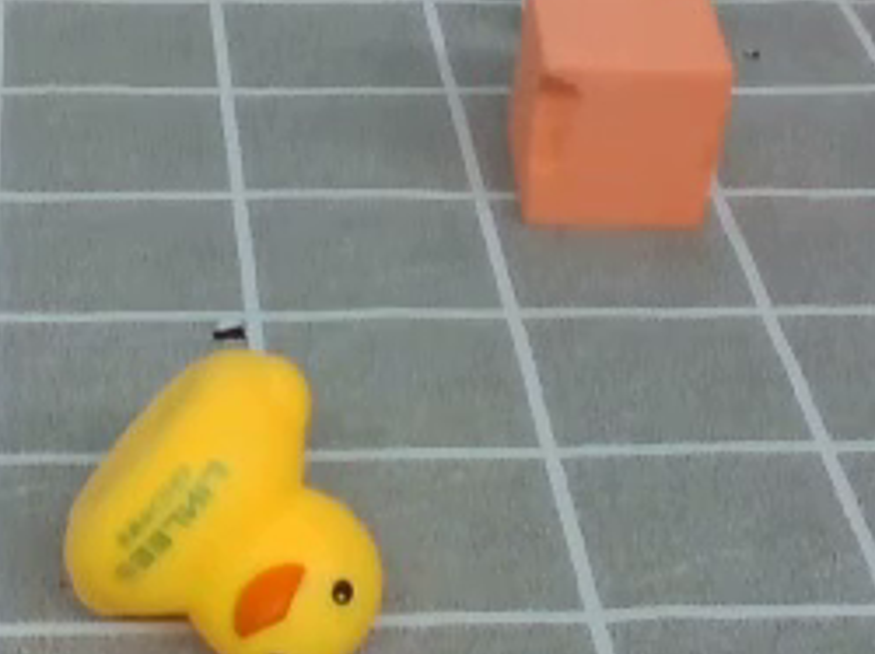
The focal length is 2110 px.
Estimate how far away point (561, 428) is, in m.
0.37
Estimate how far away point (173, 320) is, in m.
0.39
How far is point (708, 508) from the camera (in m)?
0.36
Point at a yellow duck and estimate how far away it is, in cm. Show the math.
Pixel: (201, 526)
Endpoints: (109, 453), (378, 562)
Size in the image = sqrt((378 - 109)**2 + (562 - 453)**2) = 290 px
True size ~ 4.3 cm
Depth = focal length * true size / size in the image = 2110 * 4.3 / 290 = 31.3 cm
